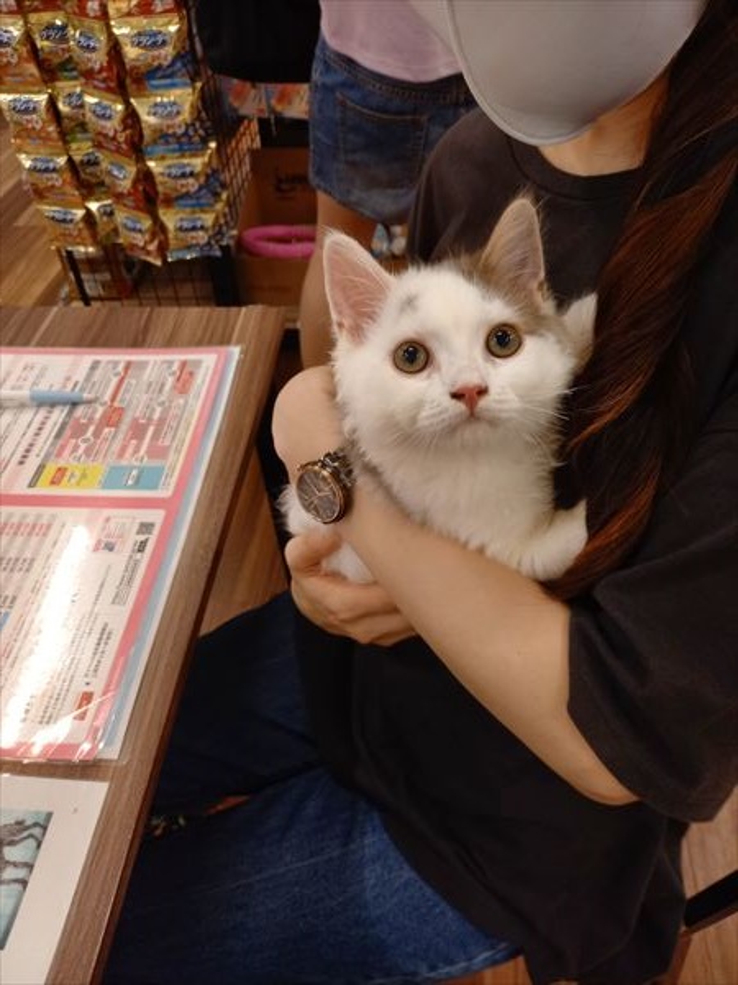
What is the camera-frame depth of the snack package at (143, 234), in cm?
138.0
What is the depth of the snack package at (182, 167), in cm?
130.5
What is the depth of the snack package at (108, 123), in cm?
122.0
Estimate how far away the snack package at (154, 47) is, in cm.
114.0
